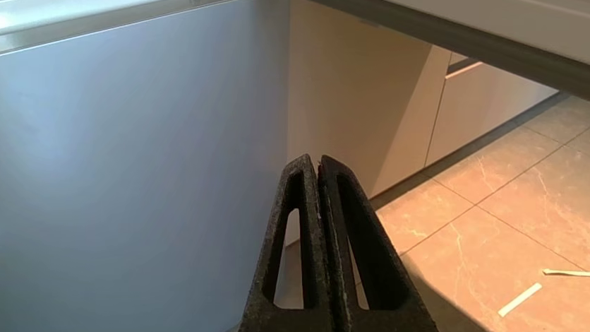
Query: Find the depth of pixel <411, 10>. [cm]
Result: 49.9
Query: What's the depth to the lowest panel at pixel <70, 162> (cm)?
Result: 62.7
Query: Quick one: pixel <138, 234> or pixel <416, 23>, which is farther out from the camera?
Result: pixel <138, 234>
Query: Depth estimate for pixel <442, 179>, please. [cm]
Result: 161.6
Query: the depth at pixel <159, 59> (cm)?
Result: 64.3
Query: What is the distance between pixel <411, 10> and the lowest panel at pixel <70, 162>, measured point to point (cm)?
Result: 48.1
